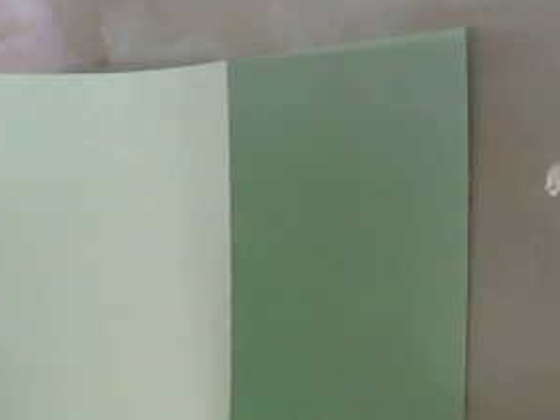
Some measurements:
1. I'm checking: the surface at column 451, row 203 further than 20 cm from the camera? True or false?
False.
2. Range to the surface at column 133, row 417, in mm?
About 130 mm.
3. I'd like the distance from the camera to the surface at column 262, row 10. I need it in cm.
About 11.5 cm.
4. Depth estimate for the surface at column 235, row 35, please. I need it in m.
About 0.119 m.
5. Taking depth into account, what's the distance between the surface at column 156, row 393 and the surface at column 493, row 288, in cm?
About 6.1 cm.
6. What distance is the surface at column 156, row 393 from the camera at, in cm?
About 12.7 cm.
